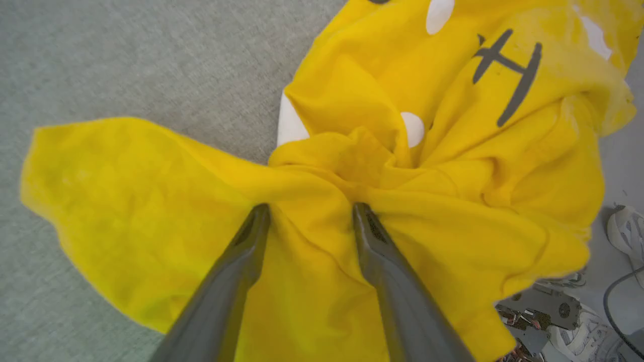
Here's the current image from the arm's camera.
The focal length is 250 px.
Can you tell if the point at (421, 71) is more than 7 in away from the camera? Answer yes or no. No
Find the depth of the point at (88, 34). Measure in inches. 4.2 in
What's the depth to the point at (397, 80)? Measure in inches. 4.5 in
